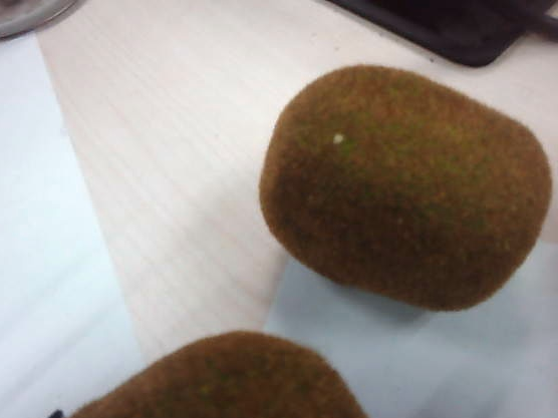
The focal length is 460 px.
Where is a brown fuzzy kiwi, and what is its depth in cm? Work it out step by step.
Pixel: (402, 189)
Opposite edges: (270, 142), (539, 232)
Span in the image = sqrt((539 - 270)^2 + (232 - 142)^2) = 284 px
Physical span: about 6.7 cm
Distance = focal length * physical span / span in the image = 460 * 6.7 / 284 = 10.9 cm
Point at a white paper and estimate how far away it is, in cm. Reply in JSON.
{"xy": [26, 335], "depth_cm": 15.5}
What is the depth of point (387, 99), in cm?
10.8
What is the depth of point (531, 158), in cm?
10.3
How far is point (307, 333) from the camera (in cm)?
13.8
